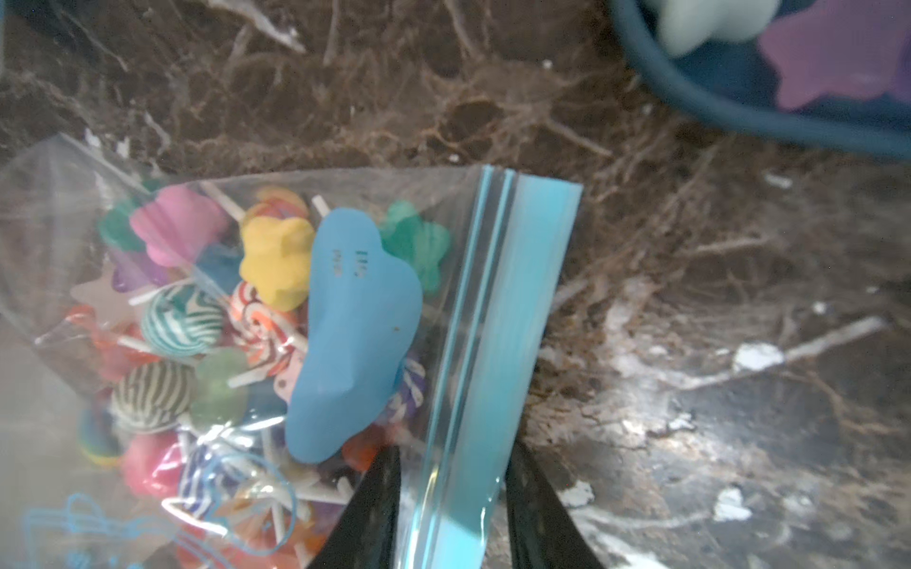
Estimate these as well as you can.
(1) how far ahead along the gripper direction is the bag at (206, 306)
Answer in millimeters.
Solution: 17 millimeters
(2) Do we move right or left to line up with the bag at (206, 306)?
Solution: left
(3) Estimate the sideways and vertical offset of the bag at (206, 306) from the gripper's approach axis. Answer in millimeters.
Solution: 71 millimeters to the left and 41 millimeters up
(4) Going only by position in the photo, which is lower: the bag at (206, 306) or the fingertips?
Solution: the fingertips
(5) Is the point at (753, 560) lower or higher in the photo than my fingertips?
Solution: lower
